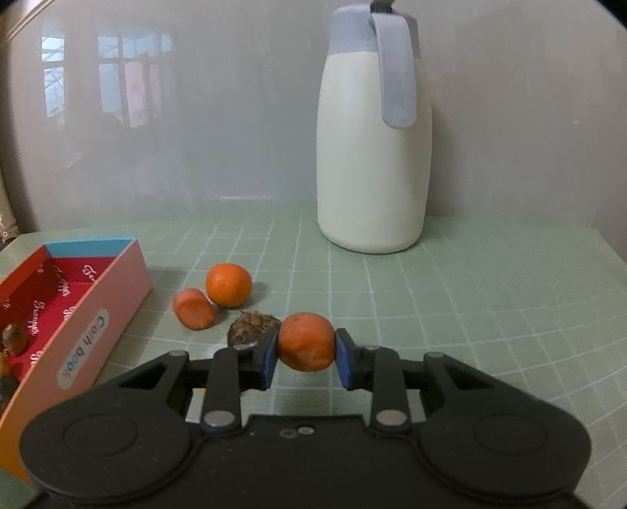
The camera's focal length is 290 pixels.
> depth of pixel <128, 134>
Depth: 38.1 cm.
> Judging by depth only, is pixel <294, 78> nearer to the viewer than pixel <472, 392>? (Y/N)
N.
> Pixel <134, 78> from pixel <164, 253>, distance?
It's about 29.7 cm.
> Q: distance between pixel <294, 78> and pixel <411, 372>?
It's about 38.0 cm.
